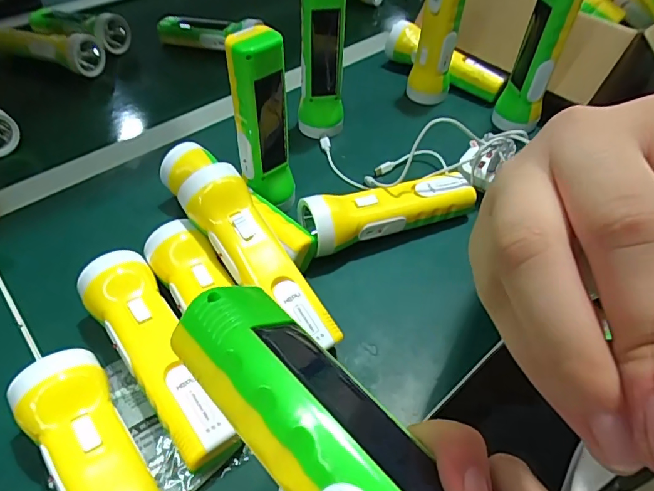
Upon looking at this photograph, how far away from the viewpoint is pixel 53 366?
11.26 inches

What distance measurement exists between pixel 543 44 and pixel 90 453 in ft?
1.74

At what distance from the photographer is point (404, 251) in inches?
16.75

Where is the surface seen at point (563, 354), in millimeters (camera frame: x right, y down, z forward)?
(51, 23, 99)

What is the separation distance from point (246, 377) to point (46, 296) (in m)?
0.31

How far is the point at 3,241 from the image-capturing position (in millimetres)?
421

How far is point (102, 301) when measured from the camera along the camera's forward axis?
0.33 meters

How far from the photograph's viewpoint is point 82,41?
1.999 ft

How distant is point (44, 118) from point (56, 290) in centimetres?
39.3

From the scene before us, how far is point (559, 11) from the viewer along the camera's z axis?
1.473ft

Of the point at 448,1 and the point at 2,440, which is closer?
the point at 2,440

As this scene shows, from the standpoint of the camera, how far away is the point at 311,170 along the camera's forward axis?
501 millimetres

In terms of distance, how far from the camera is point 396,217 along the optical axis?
0.41 meters

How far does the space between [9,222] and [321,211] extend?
30.7cm

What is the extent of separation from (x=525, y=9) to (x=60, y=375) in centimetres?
57.4

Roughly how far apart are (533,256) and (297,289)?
24.3 centimetres

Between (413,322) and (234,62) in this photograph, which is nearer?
(234,62)

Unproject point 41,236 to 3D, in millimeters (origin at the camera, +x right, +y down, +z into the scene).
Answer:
(-269, -8, 427)

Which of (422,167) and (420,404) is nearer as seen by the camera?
(420,404)

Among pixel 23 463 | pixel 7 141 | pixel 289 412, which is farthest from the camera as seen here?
pixel 7 141

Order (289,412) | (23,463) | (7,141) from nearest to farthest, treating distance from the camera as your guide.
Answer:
(289,412) → (23,463) → (7,141)

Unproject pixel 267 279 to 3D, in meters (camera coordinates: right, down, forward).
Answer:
(-0.044, 0.025, 0.335)

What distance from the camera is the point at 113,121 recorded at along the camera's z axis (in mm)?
678
